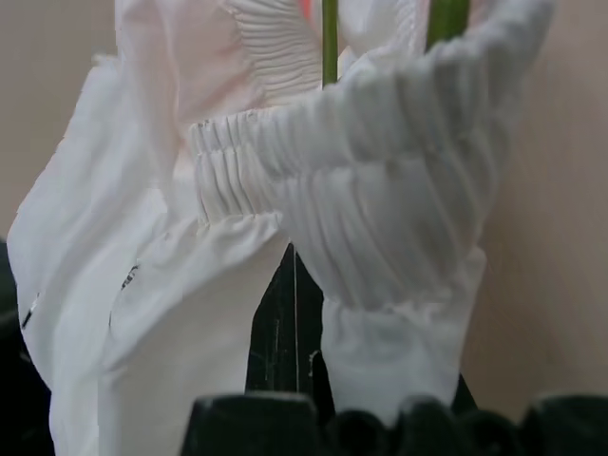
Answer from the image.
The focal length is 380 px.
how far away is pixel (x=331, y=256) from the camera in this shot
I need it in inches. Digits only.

3.2

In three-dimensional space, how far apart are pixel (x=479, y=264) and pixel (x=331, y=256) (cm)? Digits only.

4.2

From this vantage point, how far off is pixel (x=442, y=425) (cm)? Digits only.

4.9

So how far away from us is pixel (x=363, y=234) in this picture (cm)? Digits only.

7.9

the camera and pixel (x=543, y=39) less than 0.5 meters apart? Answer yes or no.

yes

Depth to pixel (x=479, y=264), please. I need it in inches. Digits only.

3.8

